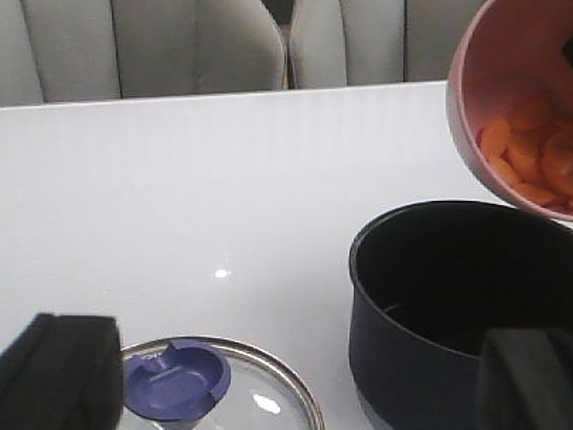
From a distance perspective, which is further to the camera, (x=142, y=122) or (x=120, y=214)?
(x=142, y=122)

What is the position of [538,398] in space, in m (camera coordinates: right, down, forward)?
(0.032, 0.023, 0.089)

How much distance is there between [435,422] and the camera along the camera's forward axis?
1.315ft

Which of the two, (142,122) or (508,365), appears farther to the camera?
(142,122)

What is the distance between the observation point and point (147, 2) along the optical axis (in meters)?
1.092

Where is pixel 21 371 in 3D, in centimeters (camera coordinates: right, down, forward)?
(-3.3, 2.0, 8.9)

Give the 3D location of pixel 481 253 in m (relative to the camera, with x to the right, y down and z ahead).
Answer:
(0.144, 0.029, 0.512)

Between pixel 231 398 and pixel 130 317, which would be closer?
pixel 231 398

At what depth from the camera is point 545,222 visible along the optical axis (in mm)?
478

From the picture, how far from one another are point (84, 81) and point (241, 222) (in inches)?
22.46

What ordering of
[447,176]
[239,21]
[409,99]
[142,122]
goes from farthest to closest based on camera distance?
[239,21] → [409,99] → [142,122] → [447,176]

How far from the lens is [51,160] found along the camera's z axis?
73.7 centimetres

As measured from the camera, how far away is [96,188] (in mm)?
688

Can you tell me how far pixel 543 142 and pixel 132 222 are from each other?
37.3cm

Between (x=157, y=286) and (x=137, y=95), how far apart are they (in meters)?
0.646

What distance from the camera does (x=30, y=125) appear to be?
2.647 feet

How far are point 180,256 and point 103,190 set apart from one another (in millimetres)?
141

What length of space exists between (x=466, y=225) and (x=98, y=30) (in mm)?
778

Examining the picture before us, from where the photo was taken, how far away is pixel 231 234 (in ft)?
2.050

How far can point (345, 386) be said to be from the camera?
46.6 centimetres

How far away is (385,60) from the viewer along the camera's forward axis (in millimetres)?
1217

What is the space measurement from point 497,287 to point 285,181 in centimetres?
26.8

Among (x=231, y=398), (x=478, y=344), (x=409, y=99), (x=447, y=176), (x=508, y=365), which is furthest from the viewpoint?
(x=409, y=99)
